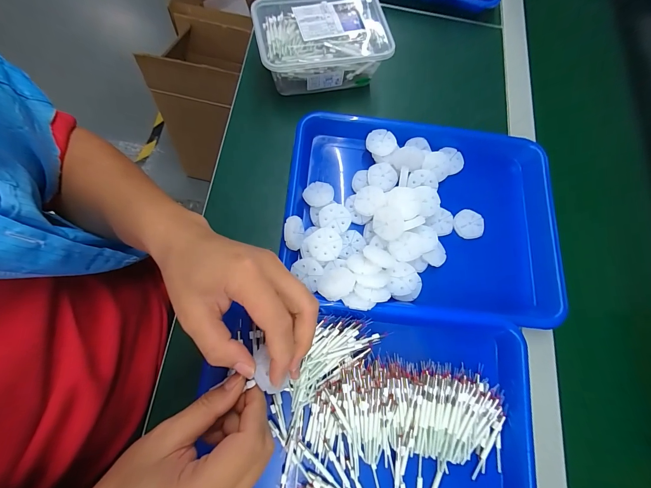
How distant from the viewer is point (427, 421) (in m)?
0.285

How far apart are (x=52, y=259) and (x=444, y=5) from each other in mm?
620

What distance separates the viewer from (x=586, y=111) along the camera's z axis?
104.6cm

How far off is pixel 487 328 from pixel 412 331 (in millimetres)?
79

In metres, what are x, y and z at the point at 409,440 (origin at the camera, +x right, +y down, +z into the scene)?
(0.082, 0.191, 0.285)

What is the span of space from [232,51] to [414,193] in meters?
0.845

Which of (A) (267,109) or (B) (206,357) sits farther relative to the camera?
(A) (267,109)

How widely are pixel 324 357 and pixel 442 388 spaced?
4.81 inches

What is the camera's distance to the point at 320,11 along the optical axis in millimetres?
386

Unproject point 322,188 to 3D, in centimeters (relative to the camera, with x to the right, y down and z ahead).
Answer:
(-0.3, -6.8, 36.6)

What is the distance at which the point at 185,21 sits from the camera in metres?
0.809

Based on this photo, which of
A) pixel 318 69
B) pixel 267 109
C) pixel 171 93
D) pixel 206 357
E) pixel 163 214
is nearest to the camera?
pixel 206 357

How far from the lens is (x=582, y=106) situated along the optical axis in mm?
1036

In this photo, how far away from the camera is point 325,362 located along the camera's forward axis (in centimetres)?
30.3

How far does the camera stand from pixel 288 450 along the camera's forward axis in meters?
0.291

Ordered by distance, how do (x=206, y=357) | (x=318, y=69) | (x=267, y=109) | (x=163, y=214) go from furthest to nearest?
(x=267, y=109) > (x=318, y=69) > (x=163, y=214) > (x=206, y=357)

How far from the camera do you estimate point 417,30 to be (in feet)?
1.573

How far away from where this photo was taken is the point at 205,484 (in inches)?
7.11

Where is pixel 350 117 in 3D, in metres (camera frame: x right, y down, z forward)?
(0.033, -0.166, 0.386)

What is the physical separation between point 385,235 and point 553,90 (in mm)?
1144

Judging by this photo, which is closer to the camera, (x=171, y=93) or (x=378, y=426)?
(x=378, y=426)

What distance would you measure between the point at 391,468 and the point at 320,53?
48.1cm
